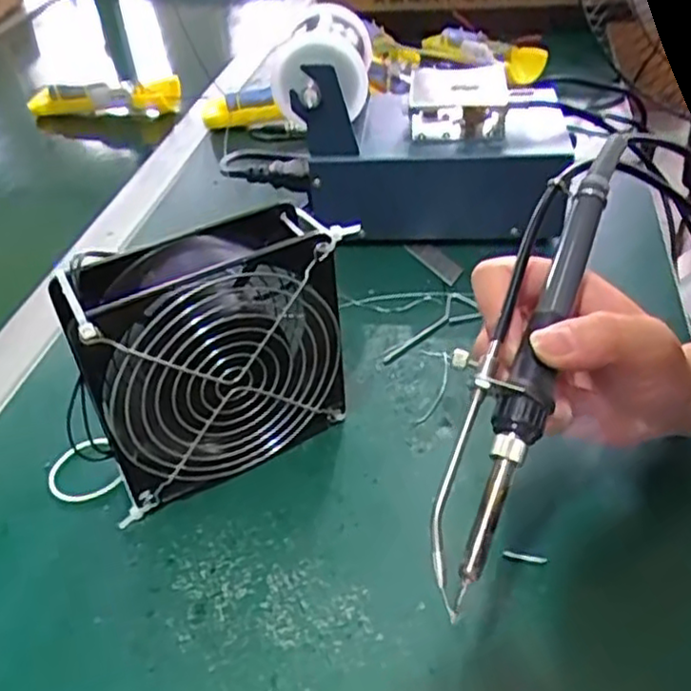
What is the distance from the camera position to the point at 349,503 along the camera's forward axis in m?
0.348

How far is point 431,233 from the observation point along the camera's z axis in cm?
51.7

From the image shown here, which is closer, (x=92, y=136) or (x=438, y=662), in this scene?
(x=438, y=662)

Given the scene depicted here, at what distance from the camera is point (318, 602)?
309mm

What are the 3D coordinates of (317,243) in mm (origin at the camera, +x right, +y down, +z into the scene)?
(-13, -46, 312)

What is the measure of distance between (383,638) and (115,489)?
0.513 feet

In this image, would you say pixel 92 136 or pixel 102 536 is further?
pixel 92 136

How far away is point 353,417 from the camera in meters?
0.390

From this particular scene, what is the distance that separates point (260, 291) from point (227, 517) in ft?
0.379

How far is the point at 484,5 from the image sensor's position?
0.780 metres

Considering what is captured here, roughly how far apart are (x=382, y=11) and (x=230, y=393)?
0.592 meters

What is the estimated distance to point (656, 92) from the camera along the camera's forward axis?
691 mm

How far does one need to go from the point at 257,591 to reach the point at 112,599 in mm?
65

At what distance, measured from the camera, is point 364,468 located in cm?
36.5

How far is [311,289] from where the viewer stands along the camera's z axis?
0.320m

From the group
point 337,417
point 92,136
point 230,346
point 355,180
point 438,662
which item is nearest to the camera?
point 438,662

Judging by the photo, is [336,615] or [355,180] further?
[355,180]

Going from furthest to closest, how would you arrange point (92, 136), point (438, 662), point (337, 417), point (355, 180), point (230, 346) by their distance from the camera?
1. point (92, 136)
2. point (355, 180)
3. point (337, 417)
4. point (230, 346)
5. point (438, 662)

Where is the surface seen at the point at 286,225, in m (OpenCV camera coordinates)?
(-0.029, -0.059, 0.340)

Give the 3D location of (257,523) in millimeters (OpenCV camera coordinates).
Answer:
(-43, 87, 341)

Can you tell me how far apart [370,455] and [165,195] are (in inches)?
12.61

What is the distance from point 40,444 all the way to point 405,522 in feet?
0.666

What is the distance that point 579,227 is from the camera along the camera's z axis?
0.290 m
